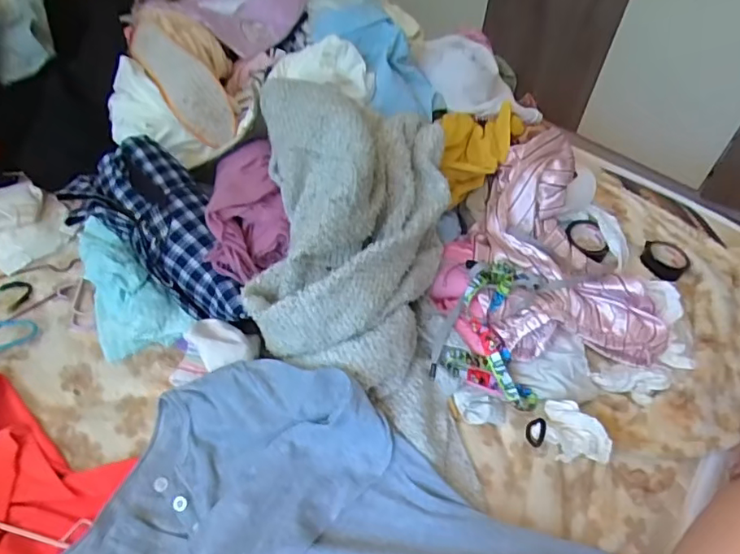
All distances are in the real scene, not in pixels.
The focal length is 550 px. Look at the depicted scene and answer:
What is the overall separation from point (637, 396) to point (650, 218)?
34.6 cm

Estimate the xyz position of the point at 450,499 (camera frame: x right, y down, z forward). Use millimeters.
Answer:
(82, 224, 558)

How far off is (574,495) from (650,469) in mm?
97

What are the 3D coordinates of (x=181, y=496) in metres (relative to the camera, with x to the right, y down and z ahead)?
(-0.187, 0.218, 0.549)

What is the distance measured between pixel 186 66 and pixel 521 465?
663 millimetres

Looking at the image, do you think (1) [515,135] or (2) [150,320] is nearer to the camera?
(2) [150,320]

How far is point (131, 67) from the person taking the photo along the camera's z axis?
2.459ft

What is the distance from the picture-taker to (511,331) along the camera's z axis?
640mm

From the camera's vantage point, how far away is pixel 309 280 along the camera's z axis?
0.56 meters

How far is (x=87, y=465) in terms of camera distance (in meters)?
0.57

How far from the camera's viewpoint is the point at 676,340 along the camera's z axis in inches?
26.97

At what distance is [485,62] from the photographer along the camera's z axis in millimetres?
831

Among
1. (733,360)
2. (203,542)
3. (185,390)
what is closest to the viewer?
(203,542)

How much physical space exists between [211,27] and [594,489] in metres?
0.81

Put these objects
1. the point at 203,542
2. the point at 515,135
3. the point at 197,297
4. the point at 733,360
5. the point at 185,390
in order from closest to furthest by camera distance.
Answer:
the point at 203,542 < the point at 185,390 < the point at 197,297 < the point at 733,360 < the point at 515,135

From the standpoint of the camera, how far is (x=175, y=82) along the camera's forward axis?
29.31 inches

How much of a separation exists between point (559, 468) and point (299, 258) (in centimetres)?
35.8

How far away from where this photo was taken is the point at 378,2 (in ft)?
3.28

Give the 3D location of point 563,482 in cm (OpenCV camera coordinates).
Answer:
(20.5, 21.9, 58.8)

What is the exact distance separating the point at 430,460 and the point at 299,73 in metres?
0.53

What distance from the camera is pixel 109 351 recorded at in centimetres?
64.8

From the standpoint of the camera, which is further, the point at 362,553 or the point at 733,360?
the point at 733,360

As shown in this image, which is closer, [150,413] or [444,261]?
[150,413]
